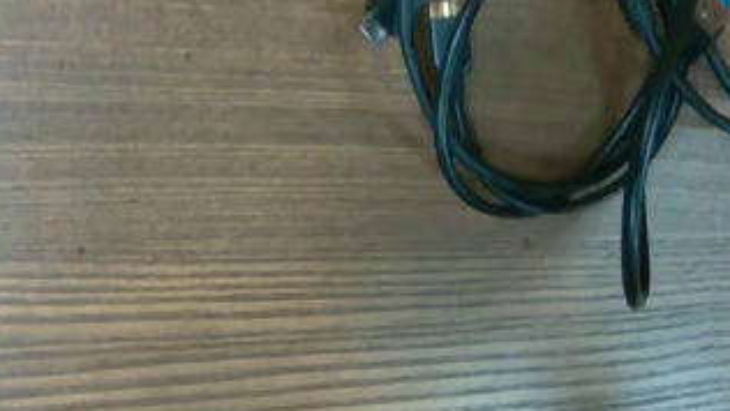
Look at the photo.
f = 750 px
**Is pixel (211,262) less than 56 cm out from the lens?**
Yes.

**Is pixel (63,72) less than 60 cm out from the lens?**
Yes.

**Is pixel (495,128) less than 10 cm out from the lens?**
No.

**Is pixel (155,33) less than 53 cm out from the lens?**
Yes.

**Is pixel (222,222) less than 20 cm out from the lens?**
No.

